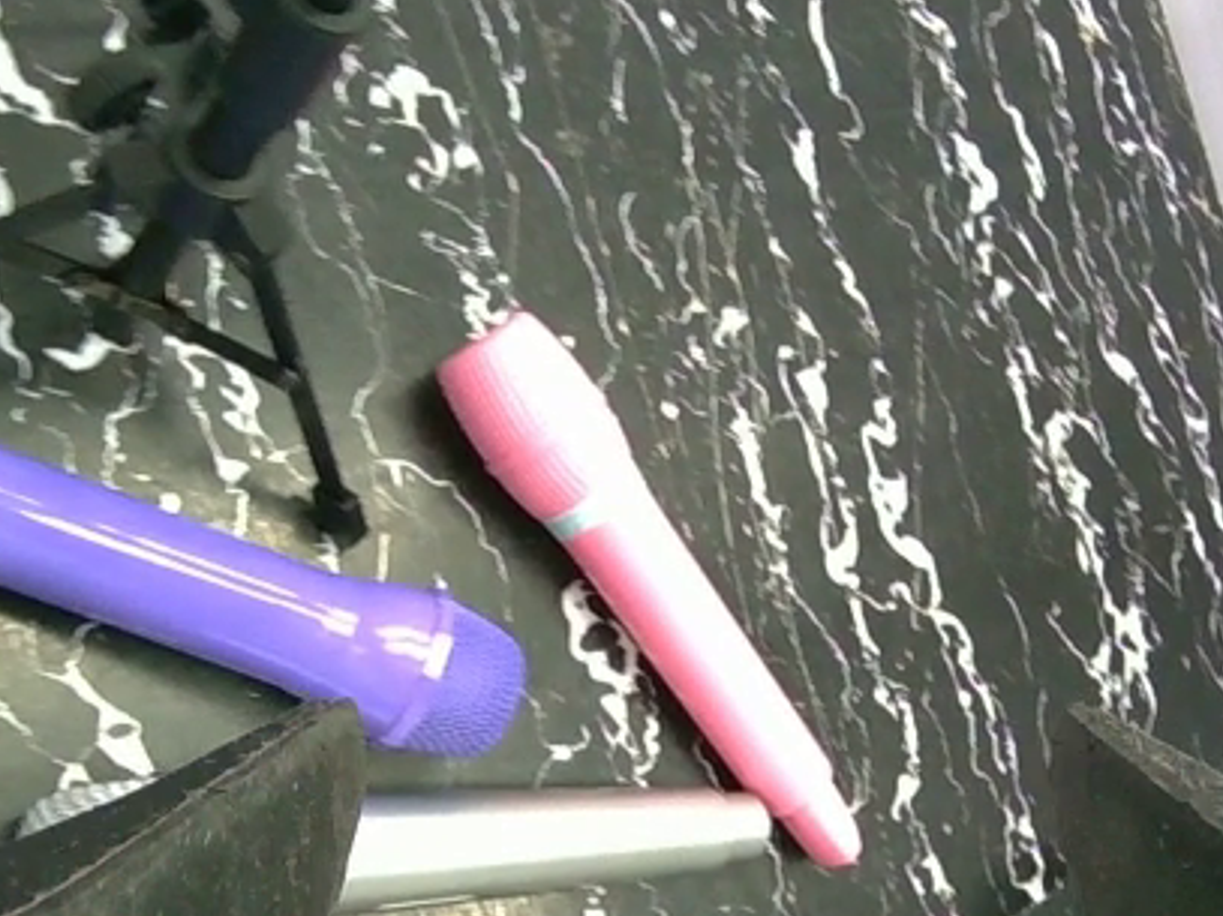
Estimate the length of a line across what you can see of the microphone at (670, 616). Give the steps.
Physical span ≈ 23.2 cm
Edge pixels: (480, 337), (839, 863)
Apparent span = √((839 - 480)² + (863 - 337)²) = 637 px
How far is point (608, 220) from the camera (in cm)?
45.6
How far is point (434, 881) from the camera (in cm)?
33.6
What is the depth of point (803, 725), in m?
0.475
